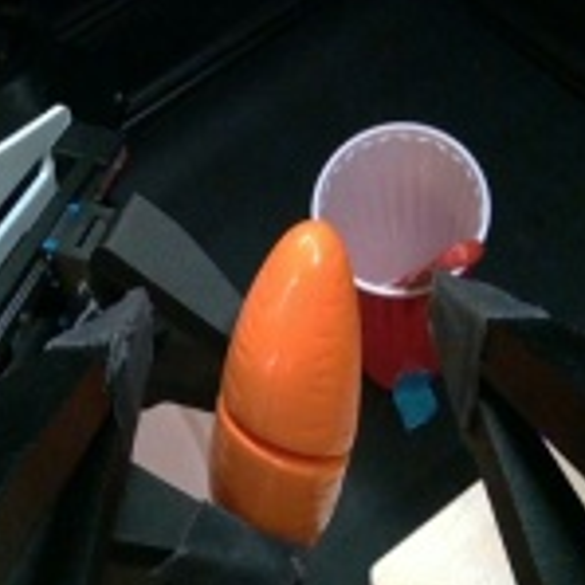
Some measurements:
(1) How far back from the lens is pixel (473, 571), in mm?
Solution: 268mm
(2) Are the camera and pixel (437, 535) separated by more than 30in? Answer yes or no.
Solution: no
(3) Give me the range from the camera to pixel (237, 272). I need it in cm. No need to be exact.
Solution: 49cm
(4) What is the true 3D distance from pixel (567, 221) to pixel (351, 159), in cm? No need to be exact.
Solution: 18cm
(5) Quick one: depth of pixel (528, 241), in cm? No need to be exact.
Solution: 46cm
